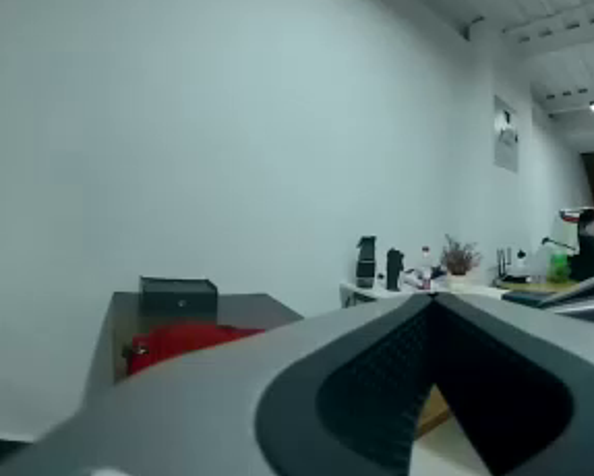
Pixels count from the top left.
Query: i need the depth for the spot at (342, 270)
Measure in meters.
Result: 1.644 m.
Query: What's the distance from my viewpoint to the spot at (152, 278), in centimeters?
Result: 115.1 cm.
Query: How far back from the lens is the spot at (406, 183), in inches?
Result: 70.7 in.
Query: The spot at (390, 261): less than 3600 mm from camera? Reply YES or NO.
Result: YES.
